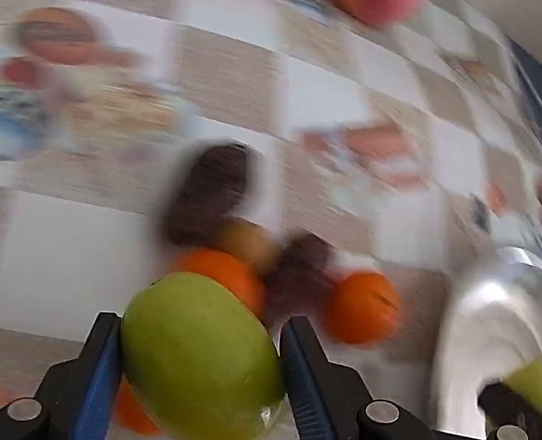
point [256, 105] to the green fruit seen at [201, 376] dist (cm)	18.2
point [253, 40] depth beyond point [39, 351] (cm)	11.4
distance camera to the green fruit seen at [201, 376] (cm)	10.3
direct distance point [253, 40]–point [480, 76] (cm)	30.1
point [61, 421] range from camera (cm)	7.0
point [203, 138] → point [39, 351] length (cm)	13.3
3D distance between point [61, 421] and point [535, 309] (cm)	35.9
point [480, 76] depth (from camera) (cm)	44.0
